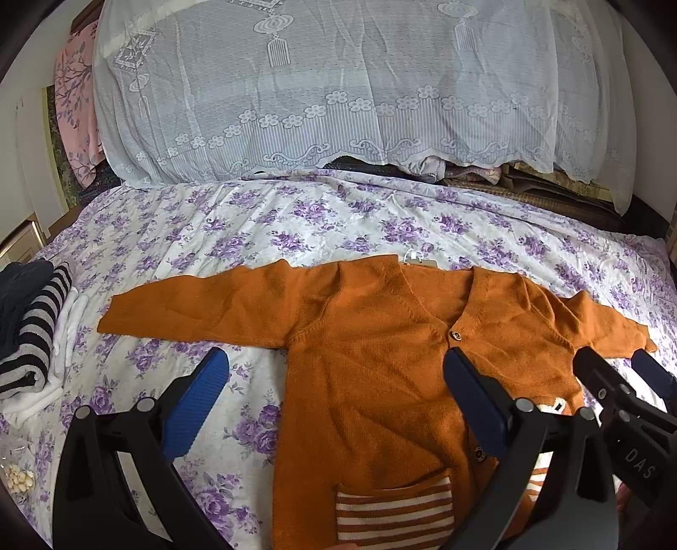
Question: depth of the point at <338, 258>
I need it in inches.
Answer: The point at <338, 258> is at a depth of 14.0 inches.

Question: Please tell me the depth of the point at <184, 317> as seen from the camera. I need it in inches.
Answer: The camera is separated from the point at <184, 317> by 9.8 inches.

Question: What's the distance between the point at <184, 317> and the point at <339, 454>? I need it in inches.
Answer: The distance separating the point at <184, 317> and the point at <339, 454> is roughly 8.2 inches.

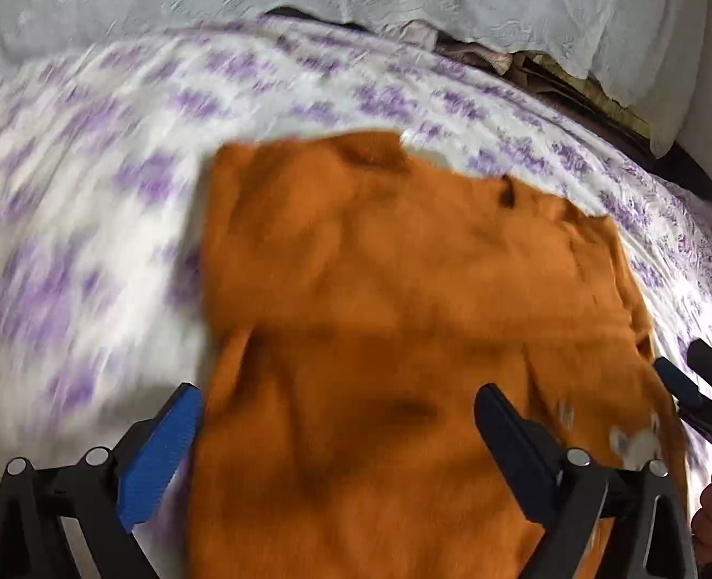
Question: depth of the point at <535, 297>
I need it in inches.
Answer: The point at <535, 297> is at a depth of 6.2 inches.

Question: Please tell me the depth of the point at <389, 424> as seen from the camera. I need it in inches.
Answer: The camera is separated from the point at <389, 424> by 4.4 inches.

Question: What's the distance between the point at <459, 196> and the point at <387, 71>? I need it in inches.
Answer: The distance separating the point at <459, 196> and the point at <387, 71> is roughly 8.2 inches.

